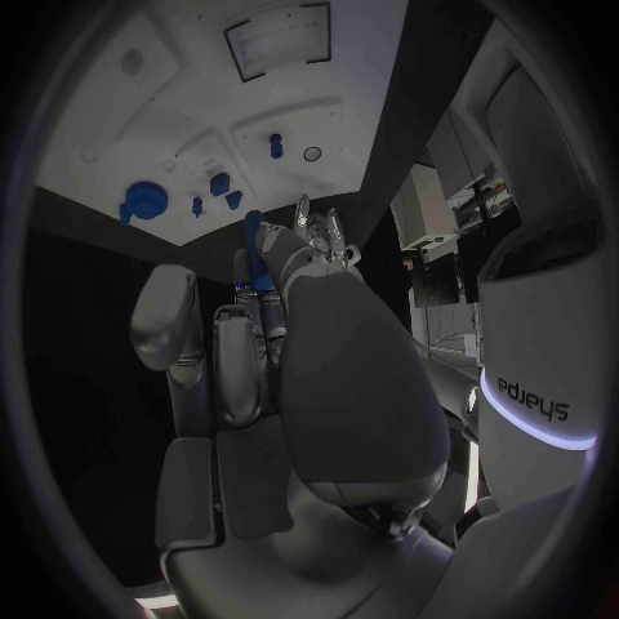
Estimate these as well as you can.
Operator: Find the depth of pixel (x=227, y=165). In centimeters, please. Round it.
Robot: 17 centimeters
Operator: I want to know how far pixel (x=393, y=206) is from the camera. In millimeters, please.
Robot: 1368 millimeters
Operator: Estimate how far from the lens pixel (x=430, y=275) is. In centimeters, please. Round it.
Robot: 131 centimeters
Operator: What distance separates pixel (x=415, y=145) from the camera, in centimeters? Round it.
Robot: 17 centimeters
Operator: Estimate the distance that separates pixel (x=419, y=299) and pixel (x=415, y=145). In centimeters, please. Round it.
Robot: 155 centimeters
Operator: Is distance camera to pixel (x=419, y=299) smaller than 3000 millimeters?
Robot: Yep
